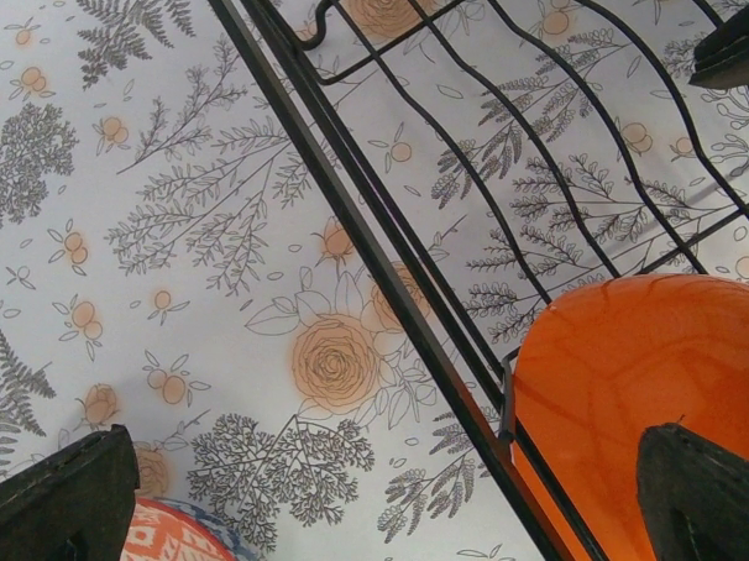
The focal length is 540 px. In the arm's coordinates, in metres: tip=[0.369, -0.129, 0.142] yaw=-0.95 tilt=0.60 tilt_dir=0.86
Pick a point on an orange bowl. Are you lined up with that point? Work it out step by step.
Orange bowl: at (701, 389)
Where the gripper would land if it went straight down: (436, 390)
Error right in the image ≈ 0.067 m
Error up in the image ≈ 0.008 m
Image right, in the arm's axes = (cos(yaw), sin(yaw)) = (cos(-0.95), sin(-0.95)) = (0.582, -0.813)
Image up, in the arm's axes = (-sin(yaw), cos(yaw)) = (0.813, 0.582)
Move = error right × image right + error up × image up = 0.067 × (0.582, -0.813) + 0.008 × (0.813, 0.582) = (0.045, -0.050) m
New position = tip + move = (0.369, -0.129) + (0.045, -0.050) = (0.414, -0.179) m
Distance to move = √(0.045² + (-0.050)²) = 0.067 m
Lined up (within 0.02 m)? 0.067 ≥ 0.02, so no
